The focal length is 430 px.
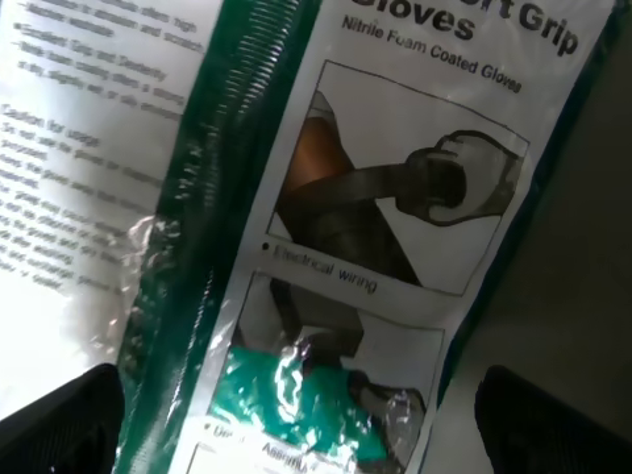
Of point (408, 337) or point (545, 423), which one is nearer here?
point (545, 423)

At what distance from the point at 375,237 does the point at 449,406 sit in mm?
49

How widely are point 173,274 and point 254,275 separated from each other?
0.063ft

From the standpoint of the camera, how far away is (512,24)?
90 millimetres

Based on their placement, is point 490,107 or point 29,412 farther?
point 490,107

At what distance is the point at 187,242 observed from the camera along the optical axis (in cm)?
9.5

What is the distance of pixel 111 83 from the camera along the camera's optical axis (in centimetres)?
9.1

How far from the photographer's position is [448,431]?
0.356ft

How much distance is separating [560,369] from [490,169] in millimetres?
54

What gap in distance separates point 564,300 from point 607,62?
0.055 m

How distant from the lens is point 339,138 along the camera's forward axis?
3.56 inches

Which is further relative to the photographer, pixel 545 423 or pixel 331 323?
pixel 331 323

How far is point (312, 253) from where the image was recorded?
94 mm

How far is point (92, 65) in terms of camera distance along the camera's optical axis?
3.58 inches

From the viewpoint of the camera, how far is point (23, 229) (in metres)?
0.098

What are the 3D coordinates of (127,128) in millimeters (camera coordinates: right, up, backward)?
(-42, 24, -93)

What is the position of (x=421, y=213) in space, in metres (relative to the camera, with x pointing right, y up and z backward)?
(0.023, 0.005, -0.093)

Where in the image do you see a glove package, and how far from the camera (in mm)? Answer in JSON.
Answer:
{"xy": [373, 225], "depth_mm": 93}
